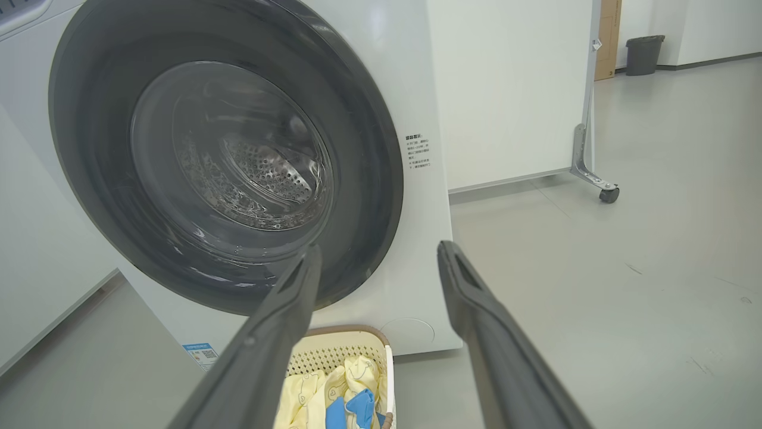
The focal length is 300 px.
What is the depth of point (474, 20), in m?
0.861
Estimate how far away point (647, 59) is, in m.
2.616
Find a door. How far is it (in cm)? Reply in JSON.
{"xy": [226, 154], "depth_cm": 45.4}
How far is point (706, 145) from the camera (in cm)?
113.4
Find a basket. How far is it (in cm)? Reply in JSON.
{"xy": [339, 352], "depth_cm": 56.7}
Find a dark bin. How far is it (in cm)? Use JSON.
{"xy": [645, 53], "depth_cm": 259.6}
